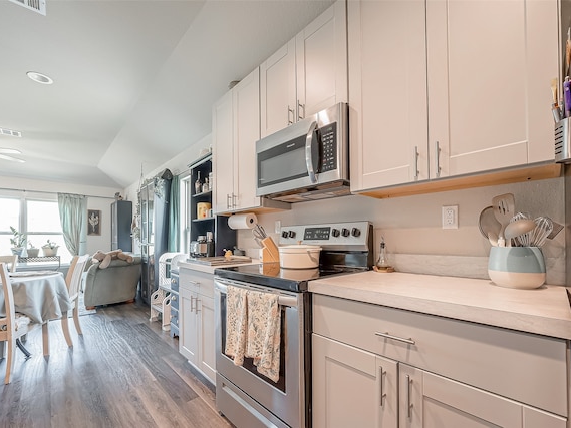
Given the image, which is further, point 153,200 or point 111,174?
point 111,174

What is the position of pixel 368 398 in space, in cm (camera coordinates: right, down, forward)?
(31, 70, 104)

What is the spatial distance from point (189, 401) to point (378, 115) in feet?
7.24

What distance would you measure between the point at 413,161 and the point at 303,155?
65cm

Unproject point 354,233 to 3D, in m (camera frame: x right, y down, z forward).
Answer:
(0.42, 0.12, 1.68)

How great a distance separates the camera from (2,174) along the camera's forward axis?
234 inches

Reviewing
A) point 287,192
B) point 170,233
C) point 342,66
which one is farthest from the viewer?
point 170,233

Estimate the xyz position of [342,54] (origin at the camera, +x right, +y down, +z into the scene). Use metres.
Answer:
(0.31, -0.87, 1.50)

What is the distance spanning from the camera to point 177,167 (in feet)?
14.8

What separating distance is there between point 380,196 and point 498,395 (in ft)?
3.40

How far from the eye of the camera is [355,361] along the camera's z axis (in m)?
1.08

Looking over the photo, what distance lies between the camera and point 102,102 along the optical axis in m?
3.22

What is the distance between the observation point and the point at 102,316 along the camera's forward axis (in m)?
4.01

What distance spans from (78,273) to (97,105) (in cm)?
198

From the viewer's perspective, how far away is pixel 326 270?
174 centimetres

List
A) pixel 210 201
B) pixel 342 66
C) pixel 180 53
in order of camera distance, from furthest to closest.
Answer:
1. pixel 210 201
2. pixel 180 53
3. pixel 342 66

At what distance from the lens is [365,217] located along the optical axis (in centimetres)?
173

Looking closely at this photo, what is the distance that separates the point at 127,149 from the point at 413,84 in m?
4.91

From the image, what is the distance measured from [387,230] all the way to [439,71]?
0.83 metres

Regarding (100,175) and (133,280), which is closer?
(133,280)

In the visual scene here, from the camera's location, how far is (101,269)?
4.37 metres

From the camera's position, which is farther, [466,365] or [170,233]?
[170,233]

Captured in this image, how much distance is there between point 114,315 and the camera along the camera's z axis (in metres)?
4.06
